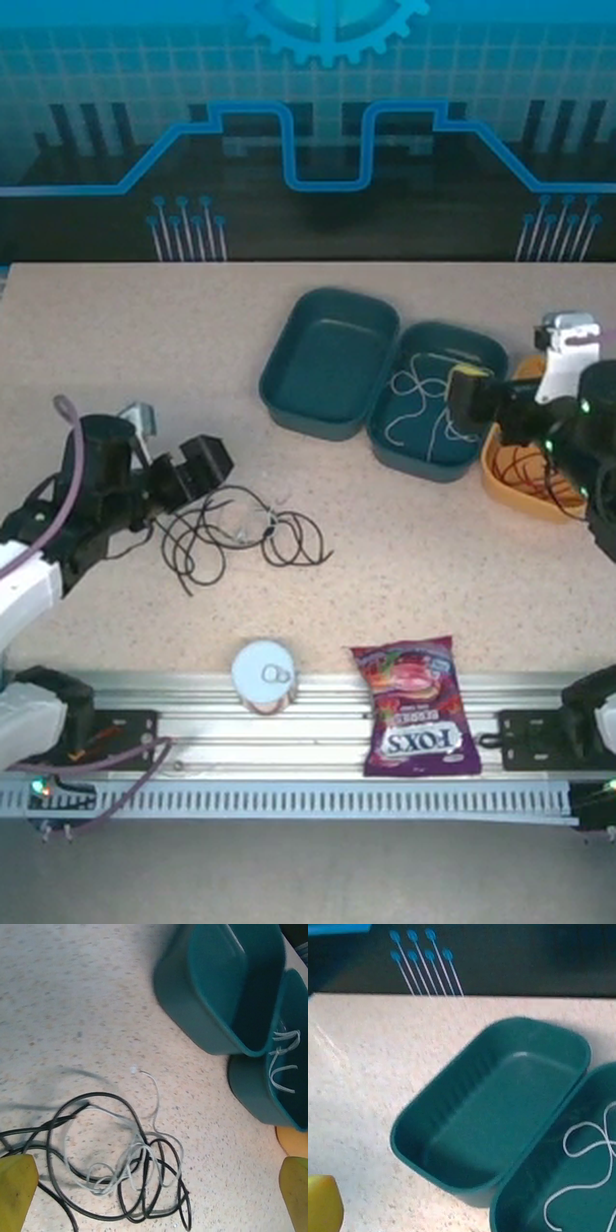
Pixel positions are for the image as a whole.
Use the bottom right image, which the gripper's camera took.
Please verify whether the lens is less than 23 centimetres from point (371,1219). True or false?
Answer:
false
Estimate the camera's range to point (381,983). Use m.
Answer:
I'd estimate 0.810 metres.
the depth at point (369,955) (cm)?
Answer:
Approximately 76.5 centimetres.
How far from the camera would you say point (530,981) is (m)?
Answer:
I'd estimate 0.650 metres.
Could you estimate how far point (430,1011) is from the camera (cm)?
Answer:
Roughly 73.4 centimetres from the viewpoint.
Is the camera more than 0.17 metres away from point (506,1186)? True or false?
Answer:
true
